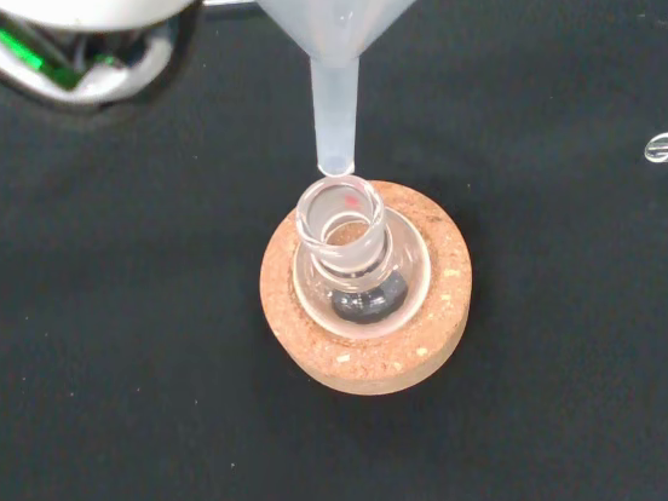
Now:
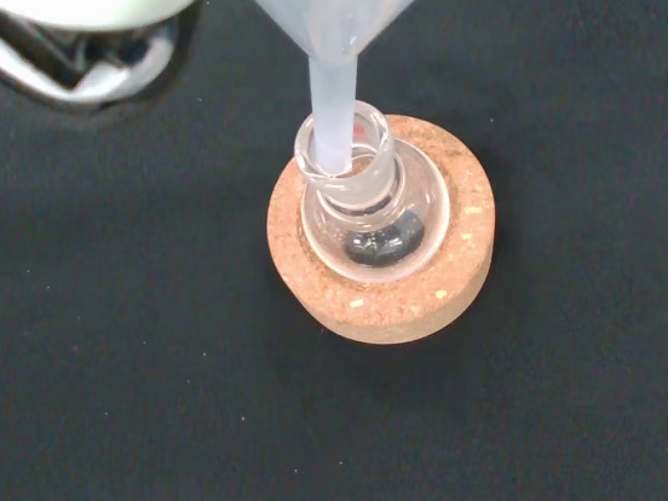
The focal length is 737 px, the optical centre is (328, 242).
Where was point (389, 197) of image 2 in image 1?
[377, 263]
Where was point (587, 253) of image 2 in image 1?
[555, 312]
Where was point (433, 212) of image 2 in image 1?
[416, 274]
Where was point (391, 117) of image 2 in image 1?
[377, 184]
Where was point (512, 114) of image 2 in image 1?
[487, 180]
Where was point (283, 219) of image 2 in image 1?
[275, 277]
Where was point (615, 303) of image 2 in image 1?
[580, 360]
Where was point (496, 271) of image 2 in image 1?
[472, 327]
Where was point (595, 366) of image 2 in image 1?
[562, 419]
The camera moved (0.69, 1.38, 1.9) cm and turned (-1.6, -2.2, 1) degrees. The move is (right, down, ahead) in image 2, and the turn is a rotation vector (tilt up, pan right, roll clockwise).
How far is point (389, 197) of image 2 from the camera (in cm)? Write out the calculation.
Match in image 1: (377, 263)
Lens distortion: small
Without the rotation = (377, 263) rotated by (1.6, 2.2, -1) degrees = (406, 241)
Parallax in y = 241 - 197 = 44 px
Pixels from centre = 241 - 242 = -1 px
Depth = (focal length × move down - pixels from centre × move ahead) / parallax = (737 × 1.38 - (-1) × 1.9) / 44 = (1017.06 - (-1.9)) / 44 = 1018.96 / 44 = 23.2 cm
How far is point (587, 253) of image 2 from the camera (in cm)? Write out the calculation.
Match in image 1: (555, 312)
Lens distortion: small
Without the rotation = (555, 312) rotated by (1.6, 2.2, -1) degrees = (587, 288)
Parallax in y = 288 - 253 = 35 px
Pixels from centre = 288 - 242 = 46 px
Depth = (focal length × move down - pixels from centre × move ahead) / parallax = (737 × 1.38 - 46 × 1.9) / 35 = (1017.06 - 87.4) / 35 = 929.66 / 35 = 26.6 cm
